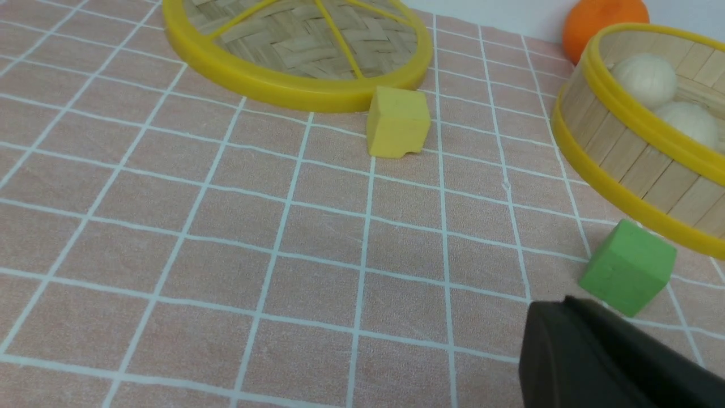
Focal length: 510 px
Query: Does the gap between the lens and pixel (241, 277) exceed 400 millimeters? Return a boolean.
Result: false
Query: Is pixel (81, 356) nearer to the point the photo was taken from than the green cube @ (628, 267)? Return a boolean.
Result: true
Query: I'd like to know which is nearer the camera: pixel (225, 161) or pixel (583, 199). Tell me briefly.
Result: Looks like pixel (225, 161).
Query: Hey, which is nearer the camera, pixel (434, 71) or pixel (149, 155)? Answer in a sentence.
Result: Pixel (149, 155) sits closer.
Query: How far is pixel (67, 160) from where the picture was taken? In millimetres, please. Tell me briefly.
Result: 291 millimeters or so.
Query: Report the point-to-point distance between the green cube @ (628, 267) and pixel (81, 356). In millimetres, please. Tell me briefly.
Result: Approximately 278 millimeters.
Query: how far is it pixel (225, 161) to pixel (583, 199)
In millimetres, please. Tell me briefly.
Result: About 256 millimeters.
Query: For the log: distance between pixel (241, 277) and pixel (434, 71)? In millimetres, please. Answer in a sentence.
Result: They're about 284 millimeters apart.
